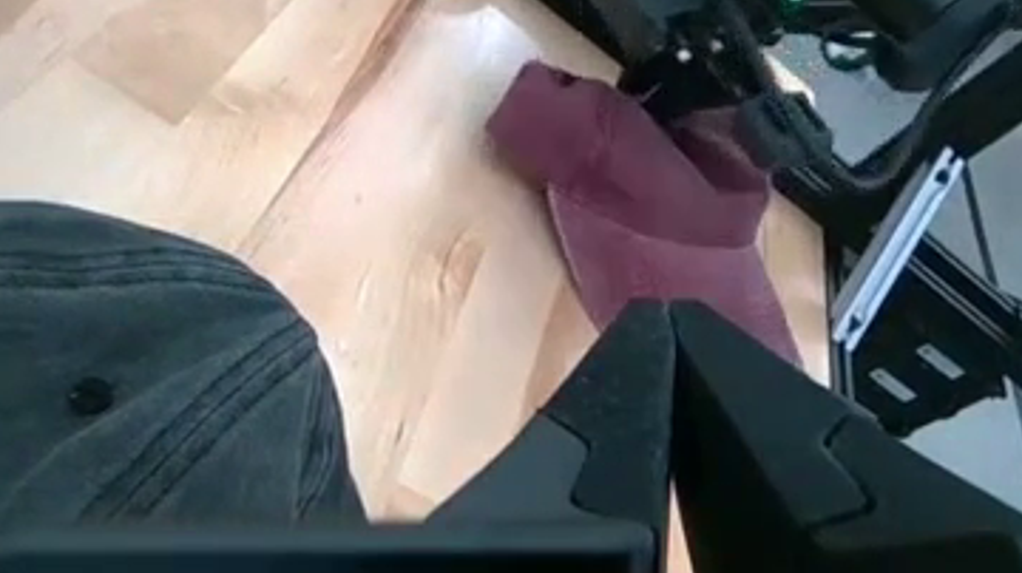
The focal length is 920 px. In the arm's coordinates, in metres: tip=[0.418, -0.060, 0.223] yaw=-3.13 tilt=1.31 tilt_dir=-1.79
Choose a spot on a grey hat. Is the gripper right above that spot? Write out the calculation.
Grey hat: at (18, 409)
Spot straight below the gripper: below the image
Offset right in the image ≈ -0.052 m
Offset up in the image ≈ 0.056 m
Image right, in the arm's axes = (cos(yaw), sin(yaw)) = (cos(-3.13), sin(-3.13)) = (-1.000, -0.012)
Image up, in the arm's axes = (-sin(yaw), cos(yaw)) = (0.012, -1.000)
Move = offset right * image right + offset up * image up = -0.052 * (-1.000, -0.012) + 0.056 * (0.012, -1.000) = (0.053, -0.055) m
Target = tip + move = (0.418, -0.060) + (0.053, -0.055) = (0.471, -0.115) m
Length of the move = sqrt(0.053^2 + (-0.055)^2) = 0.076 m
Lined up (within 0.02 m)? 0.076 >= 0.02, so no
